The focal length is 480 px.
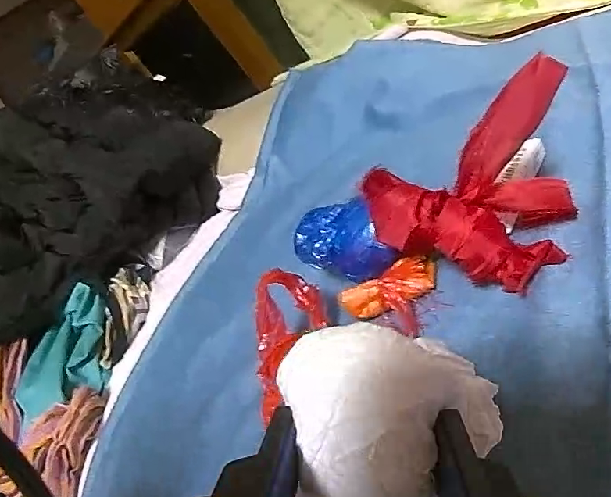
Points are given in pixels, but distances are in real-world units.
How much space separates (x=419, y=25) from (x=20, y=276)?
0.751 metres

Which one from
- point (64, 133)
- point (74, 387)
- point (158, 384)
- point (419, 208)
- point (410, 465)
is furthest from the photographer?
point (64, 133)

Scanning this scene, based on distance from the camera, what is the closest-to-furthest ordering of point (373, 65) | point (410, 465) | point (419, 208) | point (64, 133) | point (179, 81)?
point (410, 465)
point (419, 208)
point (373, 65)
point (64, 133)
point (179, 81)

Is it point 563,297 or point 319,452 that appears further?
point 563,297

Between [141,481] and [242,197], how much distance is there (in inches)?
18.82

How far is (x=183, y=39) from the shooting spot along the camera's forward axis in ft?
3.569

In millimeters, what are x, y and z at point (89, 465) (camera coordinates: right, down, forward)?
(-265, 249, 488)

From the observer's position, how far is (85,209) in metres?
0.750

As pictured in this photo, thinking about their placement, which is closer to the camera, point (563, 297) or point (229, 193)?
point (563, 297)

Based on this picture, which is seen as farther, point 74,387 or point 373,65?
point 373,65

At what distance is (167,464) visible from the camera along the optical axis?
38.7cm

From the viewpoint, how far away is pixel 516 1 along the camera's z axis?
674 mm

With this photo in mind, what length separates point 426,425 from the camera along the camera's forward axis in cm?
10.6

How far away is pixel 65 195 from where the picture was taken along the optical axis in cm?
76.7

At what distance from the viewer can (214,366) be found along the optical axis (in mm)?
449

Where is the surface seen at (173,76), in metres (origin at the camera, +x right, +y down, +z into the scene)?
(-0.357, -0.456, 1.183)

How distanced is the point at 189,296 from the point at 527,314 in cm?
45.5

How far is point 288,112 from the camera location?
76.4cm

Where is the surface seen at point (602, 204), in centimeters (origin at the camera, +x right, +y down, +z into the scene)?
(19.2, -3.3, 26.9)

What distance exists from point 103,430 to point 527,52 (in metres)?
0.707

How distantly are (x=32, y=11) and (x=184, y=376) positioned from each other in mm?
4637

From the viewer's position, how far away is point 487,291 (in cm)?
28.9

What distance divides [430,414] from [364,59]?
2.197ft
